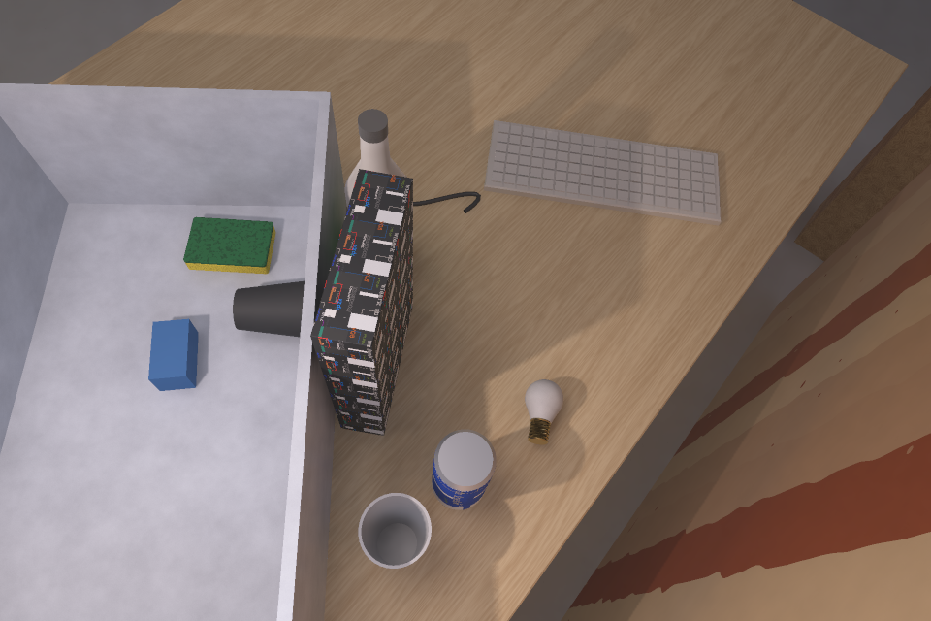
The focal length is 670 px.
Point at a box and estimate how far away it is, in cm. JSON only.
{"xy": [368, 302], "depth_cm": 60.5}
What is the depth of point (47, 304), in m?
0.884
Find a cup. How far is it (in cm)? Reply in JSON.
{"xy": [395, 530], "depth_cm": 78.9}
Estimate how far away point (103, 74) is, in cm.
106.4
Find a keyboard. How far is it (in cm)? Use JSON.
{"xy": [603, 173], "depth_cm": 102.6}
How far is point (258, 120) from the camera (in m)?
0.816
